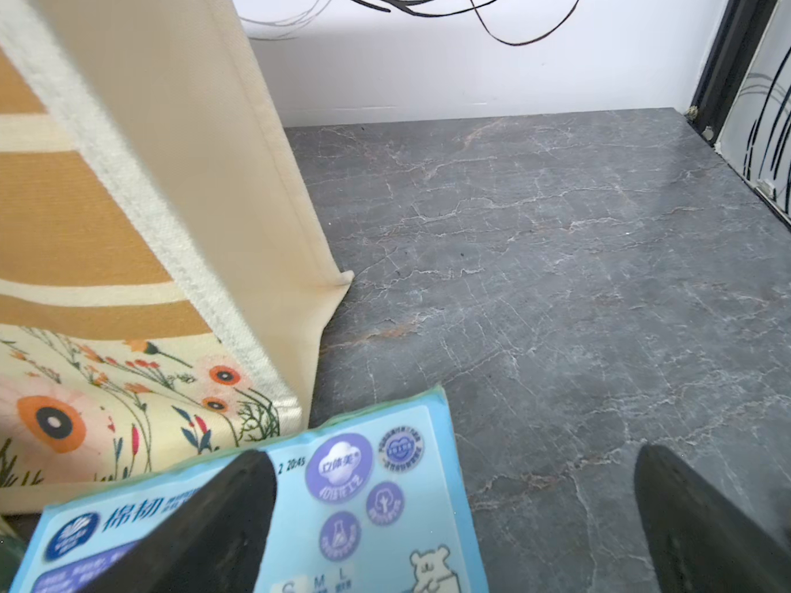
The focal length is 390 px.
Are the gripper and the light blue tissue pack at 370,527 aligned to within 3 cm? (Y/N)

N

